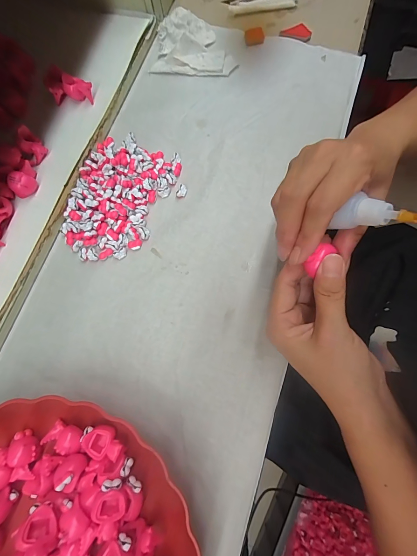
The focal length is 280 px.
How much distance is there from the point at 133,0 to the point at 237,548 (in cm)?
57.8

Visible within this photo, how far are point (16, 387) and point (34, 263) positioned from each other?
0.122 meters

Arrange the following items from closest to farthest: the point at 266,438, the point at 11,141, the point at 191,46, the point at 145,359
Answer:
the point at 266,438
the point at 145,359
the point at 11,141
the point at 191,46

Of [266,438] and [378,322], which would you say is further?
[378,322]

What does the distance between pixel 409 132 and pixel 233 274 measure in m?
0.182

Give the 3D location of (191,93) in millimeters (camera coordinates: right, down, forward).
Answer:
(-21, -223, 335)

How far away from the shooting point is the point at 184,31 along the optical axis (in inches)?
13.44

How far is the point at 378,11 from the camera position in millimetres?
484

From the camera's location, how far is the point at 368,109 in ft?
2.220

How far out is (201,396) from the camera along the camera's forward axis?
0.248 m

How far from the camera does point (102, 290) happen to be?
0.282 metres

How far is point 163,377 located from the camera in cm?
25.7

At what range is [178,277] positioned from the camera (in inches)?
11.14

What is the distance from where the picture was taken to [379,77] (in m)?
0.613

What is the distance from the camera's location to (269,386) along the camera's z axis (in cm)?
24.4

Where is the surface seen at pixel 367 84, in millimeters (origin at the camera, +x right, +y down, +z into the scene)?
(363, -441, 630)

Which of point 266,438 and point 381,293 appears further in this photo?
point 381,293

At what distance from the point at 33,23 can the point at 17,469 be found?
52.1cm

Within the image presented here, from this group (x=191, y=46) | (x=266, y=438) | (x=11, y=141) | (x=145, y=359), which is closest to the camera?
(x=266, y=438)

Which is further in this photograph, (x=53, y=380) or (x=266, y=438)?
(x=53, y=380)

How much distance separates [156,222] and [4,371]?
21.1 centimetres

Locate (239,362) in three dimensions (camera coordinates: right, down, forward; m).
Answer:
(0.029, 0.077, 0.252)

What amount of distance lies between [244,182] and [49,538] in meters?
0.342
